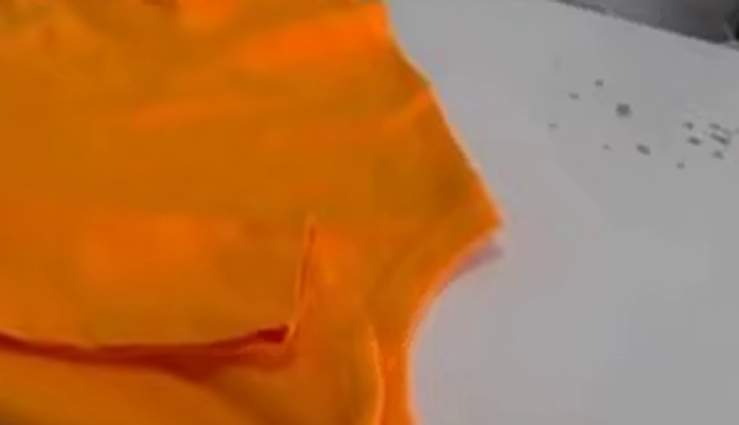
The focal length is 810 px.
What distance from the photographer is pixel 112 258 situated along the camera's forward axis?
0.953ft

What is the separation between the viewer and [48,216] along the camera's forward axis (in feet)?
0.99

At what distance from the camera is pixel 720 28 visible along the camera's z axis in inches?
74.75

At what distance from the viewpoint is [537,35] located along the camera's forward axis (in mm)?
553

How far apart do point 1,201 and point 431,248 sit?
17.1 cm

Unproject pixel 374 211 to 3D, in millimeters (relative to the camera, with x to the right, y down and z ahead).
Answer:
(1, 0, 348)

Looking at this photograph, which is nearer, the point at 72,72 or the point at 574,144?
the point at 72,72

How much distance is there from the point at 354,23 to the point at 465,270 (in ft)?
0.64

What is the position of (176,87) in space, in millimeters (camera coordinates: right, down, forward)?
(-95, -61, 399)

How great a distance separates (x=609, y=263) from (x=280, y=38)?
0.21 metres

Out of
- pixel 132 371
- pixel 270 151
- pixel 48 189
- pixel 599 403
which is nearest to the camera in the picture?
pixel 132 371

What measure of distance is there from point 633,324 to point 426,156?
0.12m

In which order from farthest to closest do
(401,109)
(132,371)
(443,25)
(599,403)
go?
1. (443,25)
2. (401,109)
3. (599,403)
4. (132,371)

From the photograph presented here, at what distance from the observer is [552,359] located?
0.986 feet

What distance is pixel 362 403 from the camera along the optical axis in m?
0.26

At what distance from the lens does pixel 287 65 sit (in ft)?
1.43

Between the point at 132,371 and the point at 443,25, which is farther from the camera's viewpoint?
the point at 443,25

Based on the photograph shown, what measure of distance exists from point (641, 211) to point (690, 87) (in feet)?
0.55

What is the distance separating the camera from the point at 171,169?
0.35m

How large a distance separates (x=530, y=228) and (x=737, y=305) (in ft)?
0.30

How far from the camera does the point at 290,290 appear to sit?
0.29 meters

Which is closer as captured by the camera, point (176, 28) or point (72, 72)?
point (72, 72)

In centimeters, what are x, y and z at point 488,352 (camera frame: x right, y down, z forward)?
(4.3, 5.1, 29.7)
